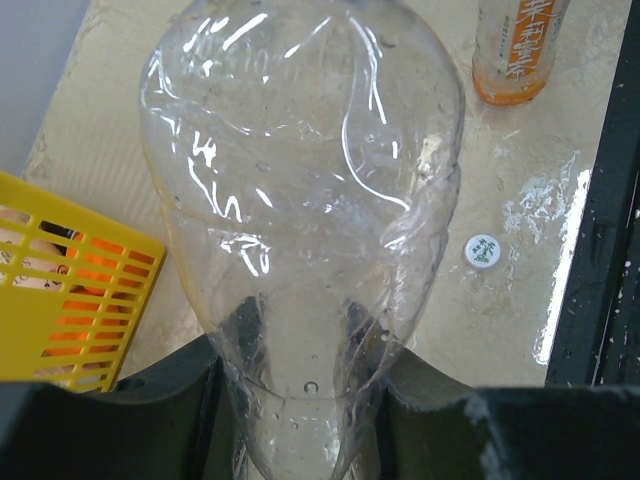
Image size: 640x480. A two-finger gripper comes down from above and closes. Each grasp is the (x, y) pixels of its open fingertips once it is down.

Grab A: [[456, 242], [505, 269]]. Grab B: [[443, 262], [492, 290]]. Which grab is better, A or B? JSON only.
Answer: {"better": "A", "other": "misses"}

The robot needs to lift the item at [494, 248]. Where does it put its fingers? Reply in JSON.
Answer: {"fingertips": [[453, 244], [511, 260]]}

